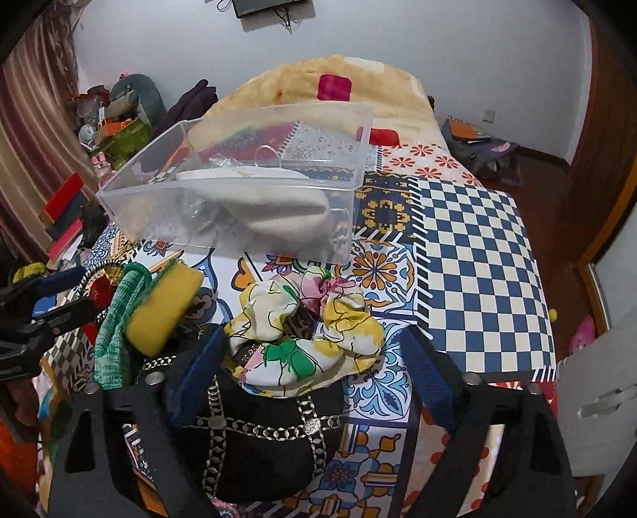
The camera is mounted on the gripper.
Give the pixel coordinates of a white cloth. (271, 203)
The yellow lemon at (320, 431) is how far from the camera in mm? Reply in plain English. I can't spot any yellow lemon.
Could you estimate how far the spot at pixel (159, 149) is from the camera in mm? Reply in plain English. Measured from the camera, the spot at pixel (159, 149) is 238 mm away.
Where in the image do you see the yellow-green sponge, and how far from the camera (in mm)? (163, 307), 130 mm
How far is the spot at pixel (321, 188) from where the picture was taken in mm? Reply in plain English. The spot at pixel (321, 188) is at a depth of 125 mm.
